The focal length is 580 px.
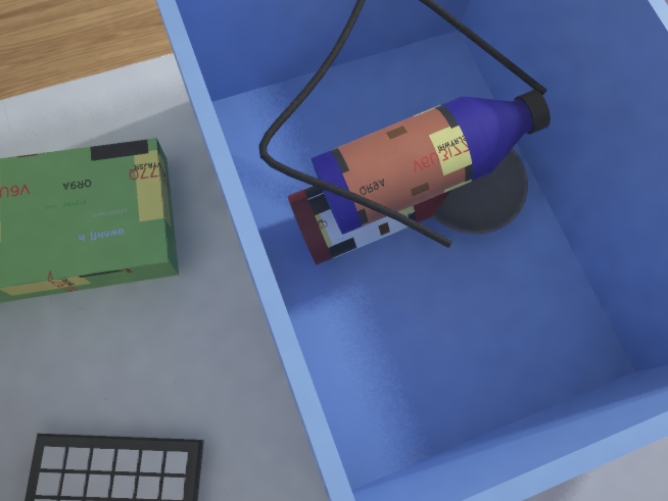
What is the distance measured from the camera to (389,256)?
53.5 cm

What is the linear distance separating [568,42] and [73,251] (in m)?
0.431

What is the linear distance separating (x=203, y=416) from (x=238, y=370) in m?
0.046

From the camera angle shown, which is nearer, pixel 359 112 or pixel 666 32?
pixel 666 32

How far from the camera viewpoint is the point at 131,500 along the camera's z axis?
452 mm

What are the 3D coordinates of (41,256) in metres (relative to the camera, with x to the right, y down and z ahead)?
(-0.239, 0.005, 0.478)

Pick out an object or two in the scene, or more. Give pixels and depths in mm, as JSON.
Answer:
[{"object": "bottle", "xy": [427, 154], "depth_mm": 404}]

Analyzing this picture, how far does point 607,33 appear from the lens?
410 millimetres

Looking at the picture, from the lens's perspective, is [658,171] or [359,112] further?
[359,112]

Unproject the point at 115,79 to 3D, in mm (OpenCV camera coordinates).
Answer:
(-216, -170, 579)

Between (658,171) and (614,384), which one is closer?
(658,171)

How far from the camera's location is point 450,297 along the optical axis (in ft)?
1.725

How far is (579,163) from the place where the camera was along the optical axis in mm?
491

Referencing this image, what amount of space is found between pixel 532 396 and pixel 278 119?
32.1cm

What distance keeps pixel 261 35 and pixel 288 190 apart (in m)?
0.139

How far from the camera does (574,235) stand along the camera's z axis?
0.534m

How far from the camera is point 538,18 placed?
0.479 m

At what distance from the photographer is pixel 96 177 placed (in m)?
0.502
